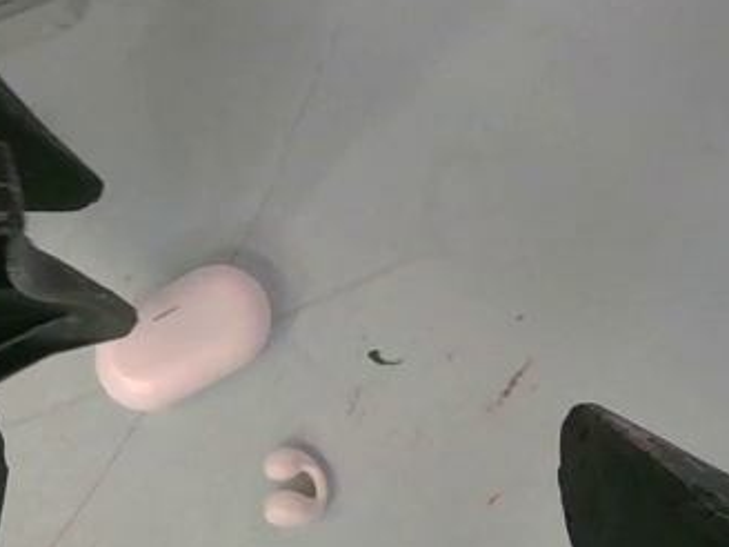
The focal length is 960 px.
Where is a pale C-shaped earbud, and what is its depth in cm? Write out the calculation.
Location: (296, 499)
Edge pixels: (297, 450), (297, 525)
Apparent size = 525 - 450 = 75 px
Real size ~ 2.6 cm
Distance from the camera = focal length * real size / apparent size = 960 * 2.6 / 75 = 33.3 cm
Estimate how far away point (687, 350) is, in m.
0.332
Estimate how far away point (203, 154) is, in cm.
37.9
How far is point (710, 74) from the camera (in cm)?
35.2
